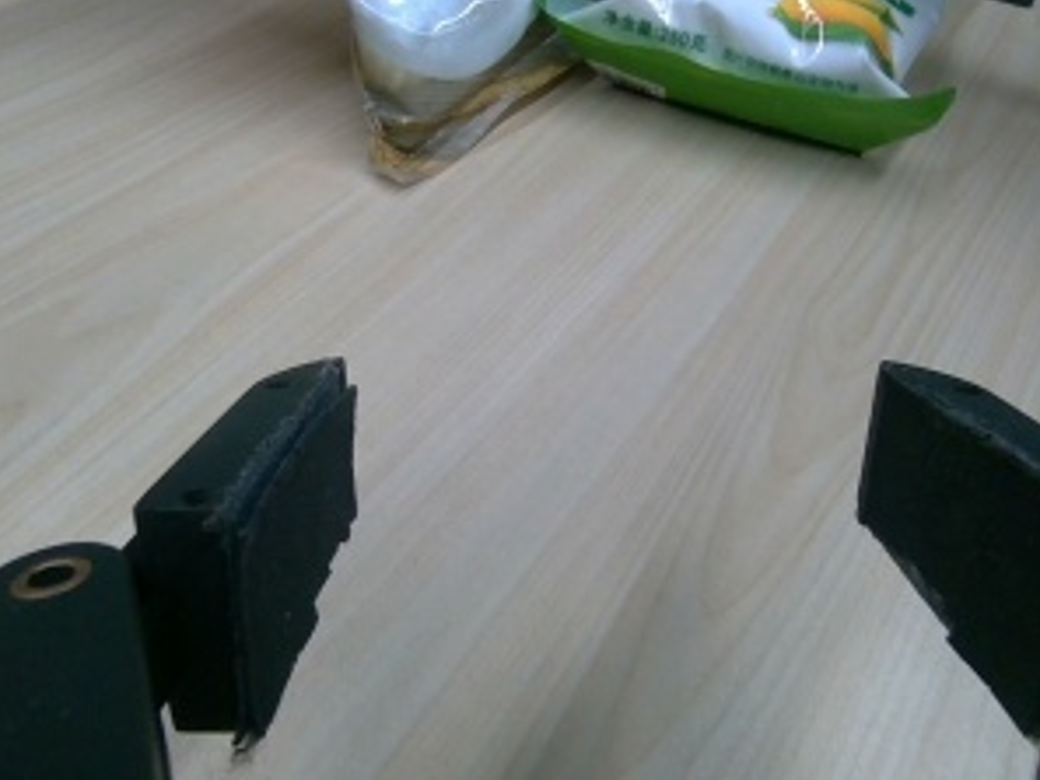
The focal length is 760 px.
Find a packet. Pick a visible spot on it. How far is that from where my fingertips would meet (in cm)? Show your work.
Where the fingertips would meet: pixel (607, 411), depth ~ 11.4 cm
Packet: pixel (768, 33), depth ~ 24.9 cm
Forward = object depth - fingertip depth = 24.9 - 11.4 = 13.5 cm
Right of the fingertips ~ 6.4 cm
Down from the fingertips ~ -11.5 cm
Straight-line distance = sqrt(forward**2 + right**2 + down**2) = sqrt(13.5**2 + 6.4**2 + (-11.5)**2) = 18.9 cm
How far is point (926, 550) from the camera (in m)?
0.089
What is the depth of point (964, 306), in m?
0.230
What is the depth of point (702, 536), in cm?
17.8
